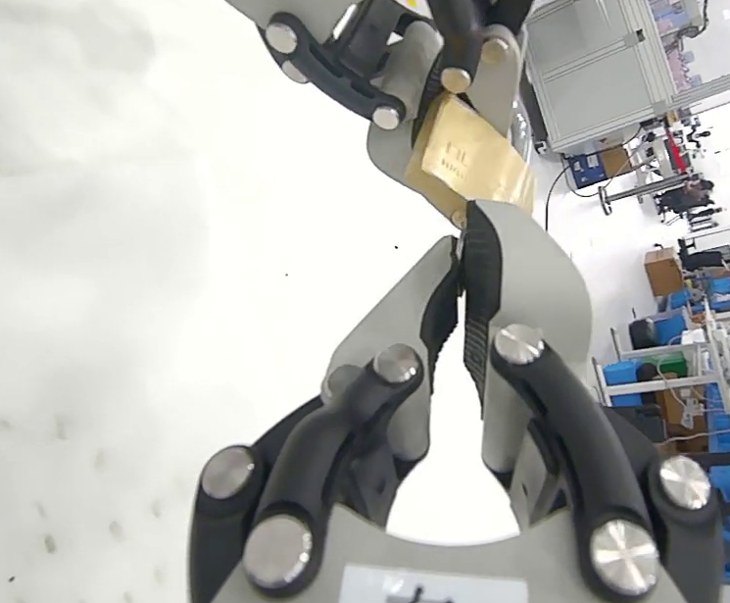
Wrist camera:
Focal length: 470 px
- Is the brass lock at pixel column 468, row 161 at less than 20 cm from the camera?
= yes
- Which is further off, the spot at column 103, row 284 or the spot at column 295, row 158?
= spot at column 295, row 158
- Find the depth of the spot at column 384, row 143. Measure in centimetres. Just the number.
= 16.7
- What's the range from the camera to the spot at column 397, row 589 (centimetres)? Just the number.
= 6.8
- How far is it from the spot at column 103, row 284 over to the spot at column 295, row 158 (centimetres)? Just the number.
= 16.1
